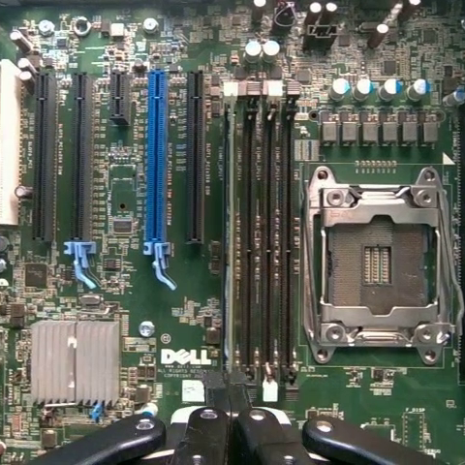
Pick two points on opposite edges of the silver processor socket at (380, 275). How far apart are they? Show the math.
Real size ≈ 8.4 cm
Endpoints: (380, 345), (381, 185)
Size in pixels = √((381 - 380)² + (345 - 185)²) = 160 px
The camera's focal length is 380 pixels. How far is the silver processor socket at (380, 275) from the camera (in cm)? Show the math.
Distance = focal length × real size / size in pixels = 380 × 8.4 / 160 = 19.9 cm
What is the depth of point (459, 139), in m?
0.201
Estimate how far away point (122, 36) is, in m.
0.210
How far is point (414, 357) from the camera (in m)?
0.200
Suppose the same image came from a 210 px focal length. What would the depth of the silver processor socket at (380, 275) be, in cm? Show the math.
Distance = focal length × real size / size in pixels = 210 × 8.4 / 160 = 11.0 cm
